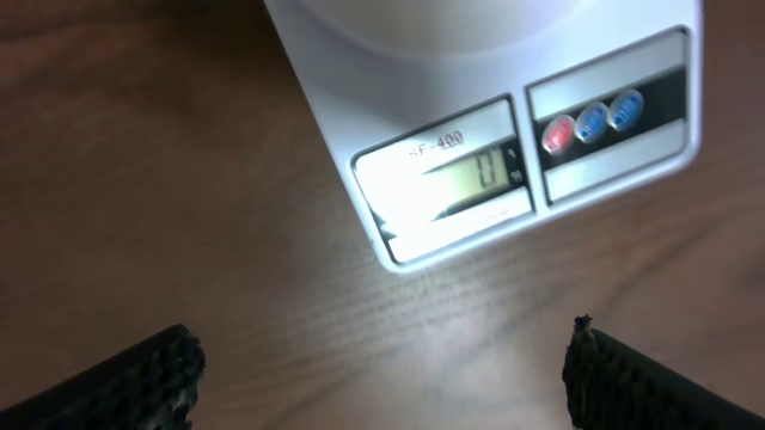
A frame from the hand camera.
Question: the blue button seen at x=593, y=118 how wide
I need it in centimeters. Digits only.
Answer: 1.6

